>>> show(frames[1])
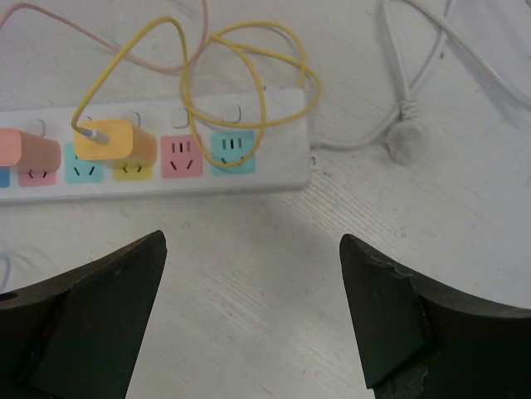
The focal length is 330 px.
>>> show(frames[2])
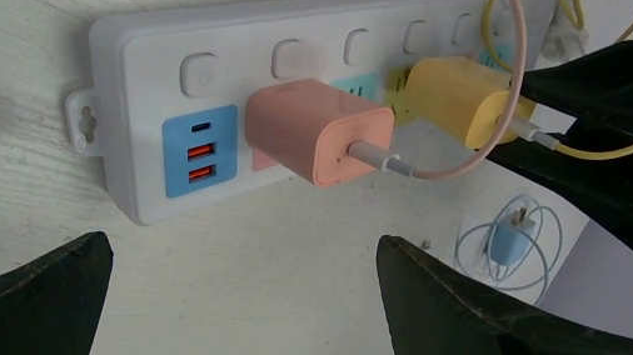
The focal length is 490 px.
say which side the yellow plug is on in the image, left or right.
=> Right.
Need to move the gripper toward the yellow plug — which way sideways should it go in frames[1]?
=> Left.
